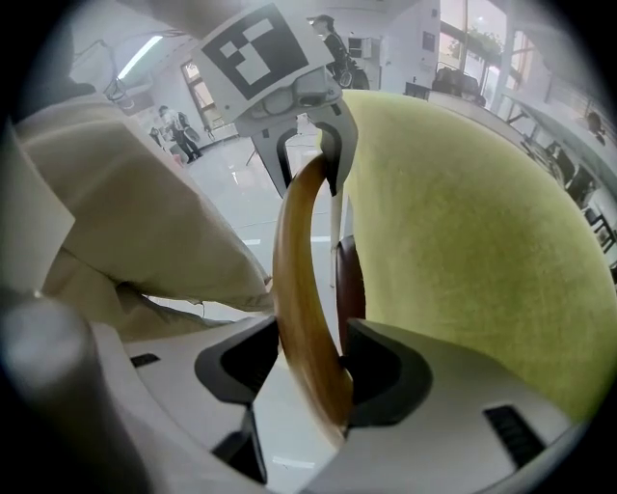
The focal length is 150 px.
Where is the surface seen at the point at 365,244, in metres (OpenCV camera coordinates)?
(0.088, -0.005, 0.227)

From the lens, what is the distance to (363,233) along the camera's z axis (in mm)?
232

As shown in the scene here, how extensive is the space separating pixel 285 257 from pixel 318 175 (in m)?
0.113

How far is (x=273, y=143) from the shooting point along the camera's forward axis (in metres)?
0.127

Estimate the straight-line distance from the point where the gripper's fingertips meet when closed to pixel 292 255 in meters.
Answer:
0.048

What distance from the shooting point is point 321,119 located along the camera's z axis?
0.113 meters

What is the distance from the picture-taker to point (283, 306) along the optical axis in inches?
3.73

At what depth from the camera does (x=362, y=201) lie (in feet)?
0.754

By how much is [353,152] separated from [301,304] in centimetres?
16.2

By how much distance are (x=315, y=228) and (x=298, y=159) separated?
4.217 feet

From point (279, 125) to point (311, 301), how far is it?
15.9 cm

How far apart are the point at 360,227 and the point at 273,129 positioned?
19.8cm

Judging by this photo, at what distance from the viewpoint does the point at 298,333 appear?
0.281ft

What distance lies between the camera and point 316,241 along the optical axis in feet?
3.465

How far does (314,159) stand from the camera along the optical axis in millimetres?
177

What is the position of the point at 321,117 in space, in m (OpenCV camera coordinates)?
(0.010, -0.124, 0.112)

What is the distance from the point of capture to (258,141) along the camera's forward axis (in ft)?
0.411

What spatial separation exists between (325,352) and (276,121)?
0.631ft

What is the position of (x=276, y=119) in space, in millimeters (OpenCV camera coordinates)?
(-32, -119, 108)
